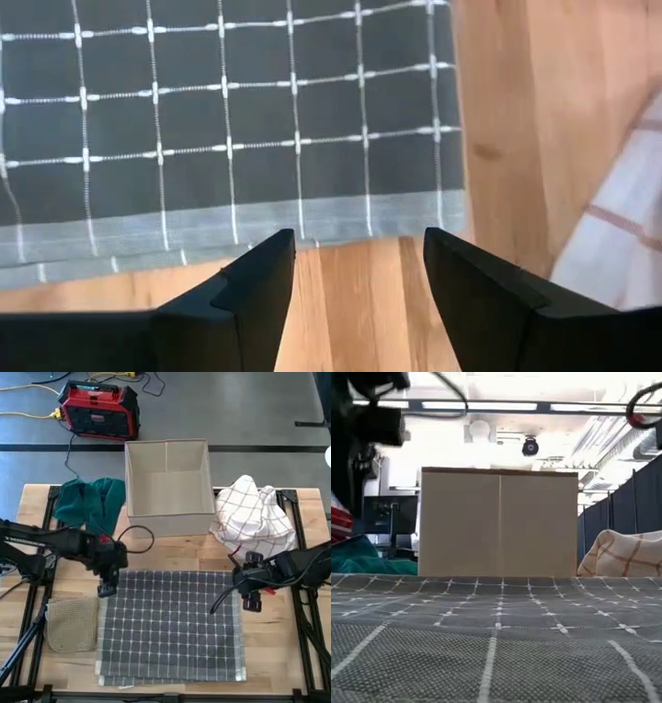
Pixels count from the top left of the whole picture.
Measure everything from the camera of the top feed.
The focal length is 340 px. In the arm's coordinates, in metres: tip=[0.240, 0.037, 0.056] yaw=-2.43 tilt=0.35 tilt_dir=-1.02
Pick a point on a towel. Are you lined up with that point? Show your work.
Towel: pixel (228, 134)
Going straight down, the gripper lands at: (343, 220)
Gap right in the image ~ -0.060 m
Gap up in the image ~ 0.044 m
Image right, in the arm's axes = (cos(yaw), sin(yaw)) = (cos(-2.43), sin(-2.43)) = (-0.757, -0.653)
Image up, in the arm's axes = (-sin(yaw), cos(yaw)) = (0.653, -0.757)
Move = gap right * image right + gap up * image up = -0.060 * (-0.757, -0.653) + 0.044 * (0.653, -0.757) = (0.074, 0.006) m
Goal = tip + move = (0.240, 0.037) + (0.074, 0.006) = (0.314, 0.043) m
Length of the move = sqrt(0.074**2 + 0.006**2) = 0.074 m
Lined up (within 0.02 m)? 0.074 >= 0.02, so no
